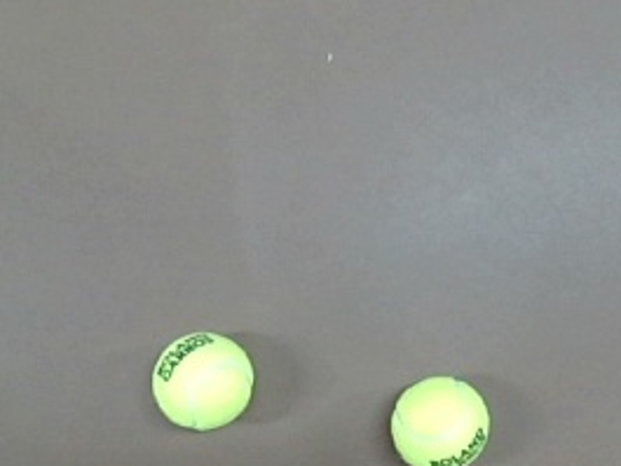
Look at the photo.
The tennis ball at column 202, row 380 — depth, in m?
0.606 m
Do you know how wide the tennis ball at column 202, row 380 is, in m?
0.066 m
